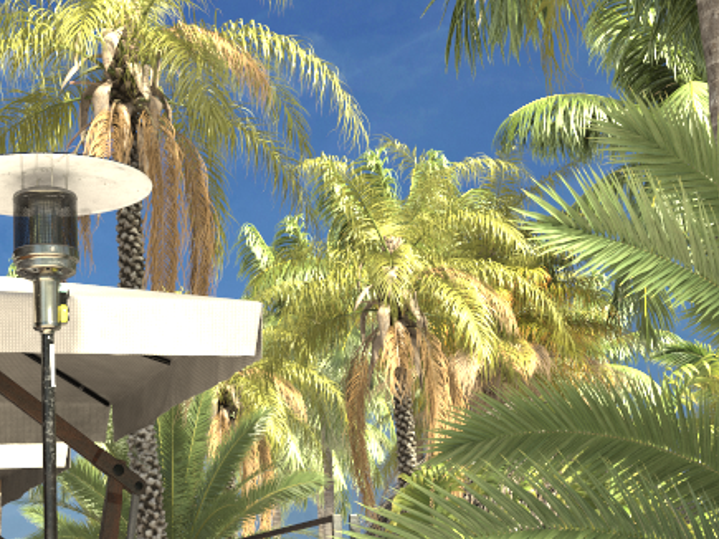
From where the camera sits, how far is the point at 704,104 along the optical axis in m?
26.5

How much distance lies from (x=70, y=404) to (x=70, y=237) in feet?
9.79

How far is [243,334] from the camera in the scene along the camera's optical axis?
218 inches

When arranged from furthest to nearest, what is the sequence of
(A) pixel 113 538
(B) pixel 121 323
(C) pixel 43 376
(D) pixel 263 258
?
(D) pixel 263 258 > (A) pixel 113 538 > (B) pixel 121 323 > (C) pixel 43 376

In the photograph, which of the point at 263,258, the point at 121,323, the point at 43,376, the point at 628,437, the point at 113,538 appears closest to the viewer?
the point at 43,376

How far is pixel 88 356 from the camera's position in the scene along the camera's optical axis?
6.90m

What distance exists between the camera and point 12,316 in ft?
17.1

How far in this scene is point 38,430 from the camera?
753 centimetres

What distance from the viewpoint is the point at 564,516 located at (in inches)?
184

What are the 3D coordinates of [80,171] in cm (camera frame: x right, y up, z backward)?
(-92, 32, -487)

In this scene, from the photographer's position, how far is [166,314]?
543cm

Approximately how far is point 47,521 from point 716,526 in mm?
2200

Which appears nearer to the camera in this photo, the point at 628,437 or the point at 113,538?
the point at 628,437

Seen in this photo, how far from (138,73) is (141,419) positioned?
1386cm

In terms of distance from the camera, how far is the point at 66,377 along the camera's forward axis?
7.34 meters

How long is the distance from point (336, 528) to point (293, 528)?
356 millimetres

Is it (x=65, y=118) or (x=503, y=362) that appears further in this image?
(x=503, y=362)

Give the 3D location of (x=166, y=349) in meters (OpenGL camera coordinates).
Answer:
(-0.71, -0.30, -5.39)

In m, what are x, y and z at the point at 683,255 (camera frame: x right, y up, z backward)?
(0.99, 0.04, -4.46)

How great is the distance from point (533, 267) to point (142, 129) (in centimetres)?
1218

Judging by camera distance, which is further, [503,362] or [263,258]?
[263,258]

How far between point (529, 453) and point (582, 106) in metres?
24.4

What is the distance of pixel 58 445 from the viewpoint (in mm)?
8545
